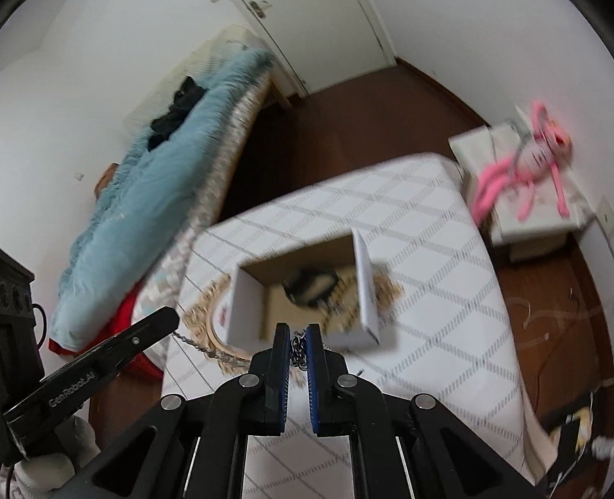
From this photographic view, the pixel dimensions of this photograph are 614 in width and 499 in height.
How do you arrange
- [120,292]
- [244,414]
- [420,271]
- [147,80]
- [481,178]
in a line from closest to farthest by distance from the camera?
[244,414]
[420,271]
[120,292]
[481,178]
[147,80]

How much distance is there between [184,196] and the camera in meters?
0.632

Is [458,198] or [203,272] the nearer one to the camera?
[458,198]

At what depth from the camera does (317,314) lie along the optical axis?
0.327m

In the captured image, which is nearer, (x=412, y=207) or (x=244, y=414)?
(x=244, y=414)

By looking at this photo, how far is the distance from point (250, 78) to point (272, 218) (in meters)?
1.268

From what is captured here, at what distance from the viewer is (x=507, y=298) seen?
548mm

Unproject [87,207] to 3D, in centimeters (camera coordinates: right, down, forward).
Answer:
(-185.8, -40.0, 153.0)

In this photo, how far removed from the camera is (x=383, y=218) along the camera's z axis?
1.200 ft

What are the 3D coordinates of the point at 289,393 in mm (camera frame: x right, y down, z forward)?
(-21, 182, 284)

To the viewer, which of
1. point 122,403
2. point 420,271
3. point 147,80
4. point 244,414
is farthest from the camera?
point 147,80

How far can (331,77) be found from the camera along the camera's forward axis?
1.819 m

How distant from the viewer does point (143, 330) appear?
135 mm

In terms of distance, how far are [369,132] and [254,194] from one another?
2.417 ft

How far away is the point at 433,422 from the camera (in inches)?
1.98

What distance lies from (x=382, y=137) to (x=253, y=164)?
870mm

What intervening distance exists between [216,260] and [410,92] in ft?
5.235

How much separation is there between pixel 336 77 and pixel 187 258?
2.023m

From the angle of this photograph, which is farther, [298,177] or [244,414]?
[298,177]

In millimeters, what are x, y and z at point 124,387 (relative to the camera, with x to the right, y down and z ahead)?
(-1114, 821, 1071)

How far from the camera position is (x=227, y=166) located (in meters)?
0.837

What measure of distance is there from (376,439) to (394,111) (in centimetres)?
158.2

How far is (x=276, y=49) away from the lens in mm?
1576
